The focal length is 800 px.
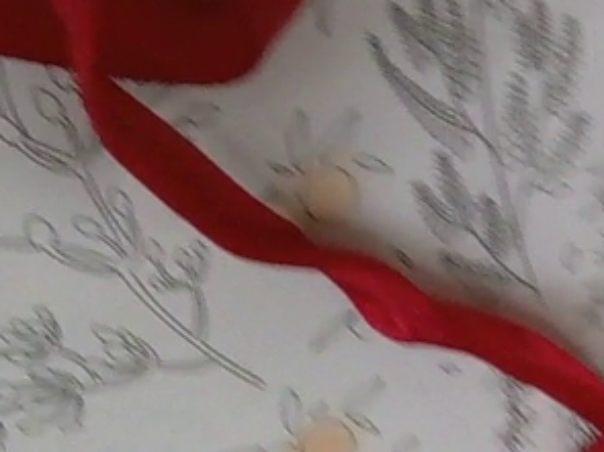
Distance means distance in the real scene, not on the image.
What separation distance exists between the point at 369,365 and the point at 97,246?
0.059 meters

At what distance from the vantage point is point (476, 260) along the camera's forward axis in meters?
0.154

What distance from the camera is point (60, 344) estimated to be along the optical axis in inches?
5.64

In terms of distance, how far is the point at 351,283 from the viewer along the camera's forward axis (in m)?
0.143

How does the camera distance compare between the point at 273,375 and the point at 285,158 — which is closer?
the point at 285,158

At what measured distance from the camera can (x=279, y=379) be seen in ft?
0.517

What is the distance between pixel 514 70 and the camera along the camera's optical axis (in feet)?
0.449

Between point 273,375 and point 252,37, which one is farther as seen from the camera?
point 273,375

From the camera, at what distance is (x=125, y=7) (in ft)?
0.372

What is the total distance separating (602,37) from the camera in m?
0.137

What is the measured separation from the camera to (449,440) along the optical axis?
0.576ft

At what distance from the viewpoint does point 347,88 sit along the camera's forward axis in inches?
5.20

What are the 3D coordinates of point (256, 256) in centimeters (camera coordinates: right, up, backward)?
(-0.7, -0.5, -13.8)

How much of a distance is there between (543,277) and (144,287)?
7.9 cm

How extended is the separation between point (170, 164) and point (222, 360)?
0.139ft

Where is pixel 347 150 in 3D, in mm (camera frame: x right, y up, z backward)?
(8, 13, -137)

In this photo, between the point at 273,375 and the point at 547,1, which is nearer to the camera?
the point at 547,1

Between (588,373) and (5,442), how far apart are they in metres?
0.119

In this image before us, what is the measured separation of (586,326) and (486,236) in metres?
0.037

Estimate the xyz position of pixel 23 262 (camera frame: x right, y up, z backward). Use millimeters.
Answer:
(-45, -6, -135)

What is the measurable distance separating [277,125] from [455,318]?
53 mm
